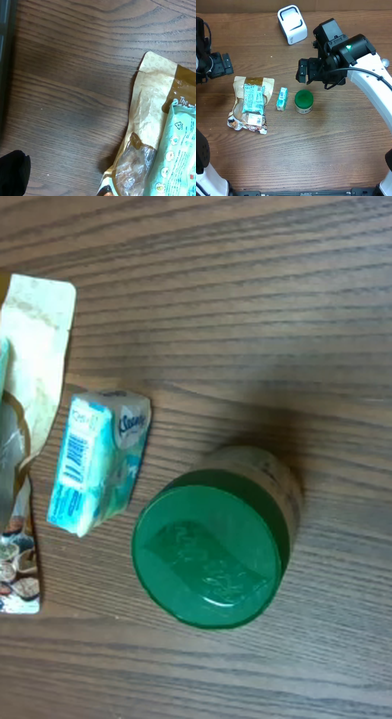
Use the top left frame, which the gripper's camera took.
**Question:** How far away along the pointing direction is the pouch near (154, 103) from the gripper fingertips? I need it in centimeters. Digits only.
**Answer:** 11.6

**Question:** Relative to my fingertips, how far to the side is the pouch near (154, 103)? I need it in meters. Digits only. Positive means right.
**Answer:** +0.052

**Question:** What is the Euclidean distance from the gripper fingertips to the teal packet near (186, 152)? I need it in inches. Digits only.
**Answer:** 5.7

